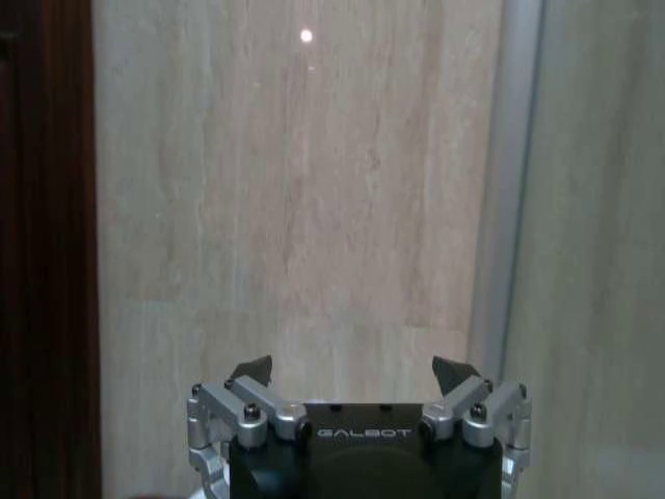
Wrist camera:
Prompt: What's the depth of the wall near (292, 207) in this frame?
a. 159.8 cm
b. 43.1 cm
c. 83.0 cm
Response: b

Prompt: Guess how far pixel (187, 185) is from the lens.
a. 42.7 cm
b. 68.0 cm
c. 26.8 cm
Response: a

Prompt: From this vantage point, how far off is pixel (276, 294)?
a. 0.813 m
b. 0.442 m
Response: b

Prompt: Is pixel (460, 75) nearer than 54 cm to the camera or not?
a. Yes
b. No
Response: a

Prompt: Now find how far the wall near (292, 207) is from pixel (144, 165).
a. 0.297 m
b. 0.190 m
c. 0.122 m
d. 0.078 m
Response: b

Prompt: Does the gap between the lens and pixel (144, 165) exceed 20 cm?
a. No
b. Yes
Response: b

